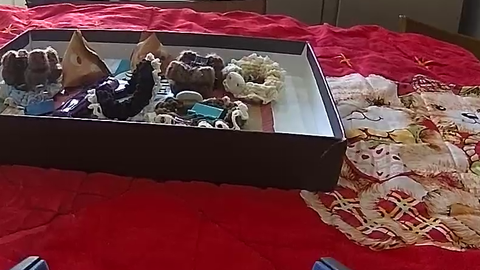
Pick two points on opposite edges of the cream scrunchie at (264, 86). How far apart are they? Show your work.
Actual size ≈ 5.9 cm
Edges: (224, 69), (284, 86)
Size in the image = √((284 - 224)² + (86 - 69)²) = 62 px
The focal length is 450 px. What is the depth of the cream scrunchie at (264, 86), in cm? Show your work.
Distance from the camera = focal length · actual size / size in the image = 450 · 5.9 / 62 = 42.8 cm
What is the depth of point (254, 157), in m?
0.29
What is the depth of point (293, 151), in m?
0.29
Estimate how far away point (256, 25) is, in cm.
63.2
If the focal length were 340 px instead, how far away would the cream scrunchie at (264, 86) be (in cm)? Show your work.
Distance from the camera = focal length · actual size / size in the image = 340 · 5.9 / 62 = 32.4 cm
